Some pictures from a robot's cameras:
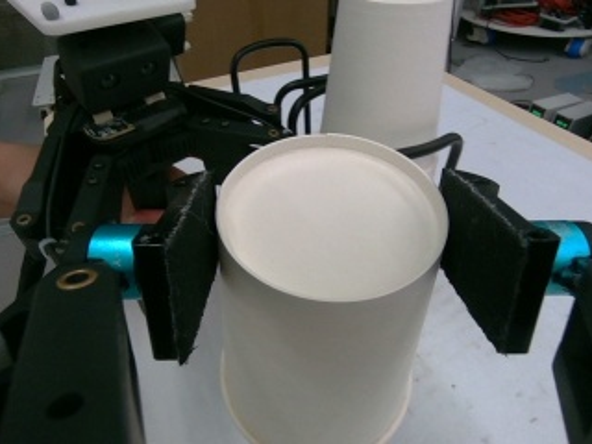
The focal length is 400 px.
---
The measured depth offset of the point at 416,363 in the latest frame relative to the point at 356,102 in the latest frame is 50 mm.
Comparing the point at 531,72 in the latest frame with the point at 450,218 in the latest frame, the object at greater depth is the point at 531,72 in the latest frame.
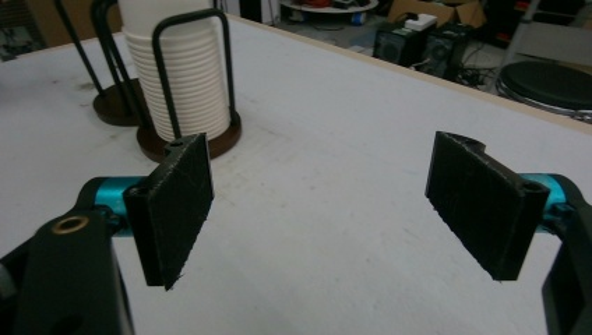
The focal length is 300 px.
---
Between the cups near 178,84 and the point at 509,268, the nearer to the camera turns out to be the point at 509,268.
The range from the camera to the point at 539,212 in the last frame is 70 mm.
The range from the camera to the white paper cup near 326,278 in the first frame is 86 mm.
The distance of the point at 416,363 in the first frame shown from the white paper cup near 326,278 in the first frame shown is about 199 mm.
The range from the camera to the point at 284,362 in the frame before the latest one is 95 mm.
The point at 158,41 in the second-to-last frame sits 175 mm from the camera.
